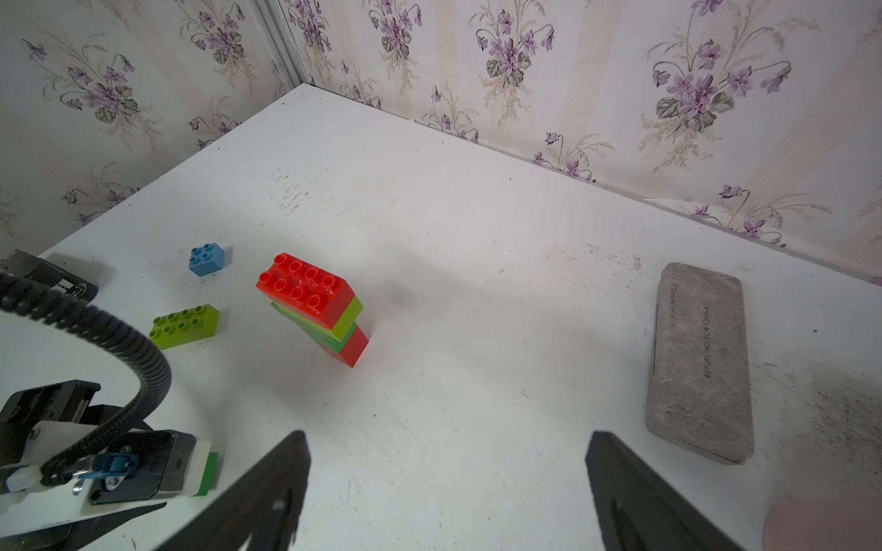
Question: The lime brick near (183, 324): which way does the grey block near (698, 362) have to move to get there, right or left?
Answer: Left

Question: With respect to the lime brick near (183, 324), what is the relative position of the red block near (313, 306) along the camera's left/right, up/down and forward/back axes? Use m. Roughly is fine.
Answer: 0.22 metres right, 0.04 metres up, 0.15 metres back

